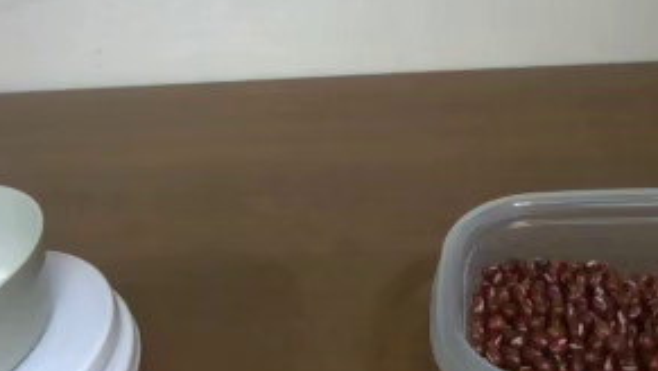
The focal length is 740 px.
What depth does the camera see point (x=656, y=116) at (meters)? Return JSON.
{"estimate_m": 0.506}
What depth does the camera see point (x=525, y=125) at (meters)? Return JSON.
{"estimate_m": 0.522}
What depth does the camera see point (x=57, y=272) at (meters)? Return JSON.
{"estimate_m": 0.370}
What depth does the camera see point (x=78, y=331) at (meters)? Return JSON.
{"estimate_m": 0.333}
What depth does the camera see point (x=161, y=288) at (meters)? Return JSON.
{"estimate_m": 0.417}
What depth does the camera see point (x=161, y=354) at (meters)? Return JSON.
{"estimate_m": 0.371}
